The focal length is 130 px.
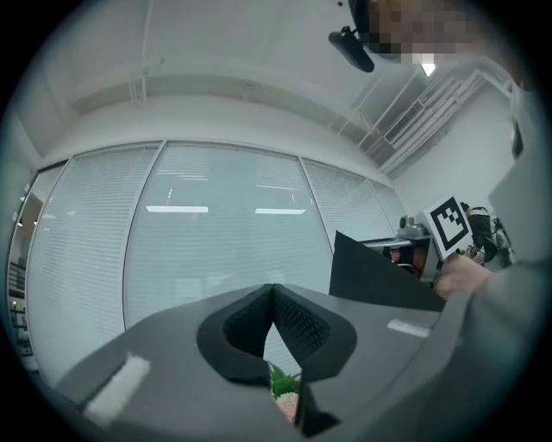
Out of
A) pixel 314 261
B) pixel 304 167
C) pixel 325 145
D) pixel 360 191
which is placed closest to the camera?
pixel 314 261

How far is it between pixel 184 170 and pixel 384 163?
283.4 centimetres

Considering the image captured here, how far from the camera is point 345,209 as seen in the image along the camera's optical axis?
0.991 meters

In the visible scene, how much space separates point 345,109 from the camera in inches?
57.73

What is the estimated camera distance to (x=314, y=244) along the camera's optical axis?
73.1 cm

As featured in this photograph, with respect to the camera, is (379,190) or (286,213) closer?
(286,213)

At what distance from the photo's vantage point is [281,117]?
56.42 inches

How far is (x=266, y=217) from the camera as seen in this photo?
70.4cm

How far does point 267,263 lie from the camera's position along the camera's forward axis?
59.4 cm

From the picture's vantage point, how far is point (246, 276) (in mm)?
535

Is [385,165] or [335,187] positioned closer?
[335,187]

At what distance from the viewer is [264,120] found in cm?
123.9

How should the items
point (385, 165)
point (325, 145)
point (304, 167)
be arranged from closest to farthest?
1. point (304, 167)
2. point (325, 145)
3. point (385, 165)

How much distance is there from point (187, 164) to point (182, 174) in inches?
3.68

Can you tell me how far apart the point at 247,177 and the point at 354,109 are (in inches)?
83.35

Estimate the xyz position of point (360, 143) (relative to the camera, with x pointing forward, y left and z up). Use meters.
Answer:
(2.008, -1.606, 1.450)

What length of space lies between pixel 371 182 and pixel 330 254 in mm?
1429

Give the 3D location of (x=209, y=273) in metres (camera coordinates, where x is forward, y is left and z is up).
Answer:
(0.487, 0.280, -0.223)

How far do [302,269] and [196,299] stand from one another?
50.3 centimetres

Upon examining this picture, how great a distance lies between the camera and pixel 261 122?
1.198 meters

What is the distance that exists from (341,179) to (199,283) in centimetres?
137.4

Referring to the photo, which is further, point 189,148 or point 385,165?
point 385,165

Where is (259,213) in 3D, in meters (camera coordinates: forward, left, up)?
(0.699, 0.093, 0.034)
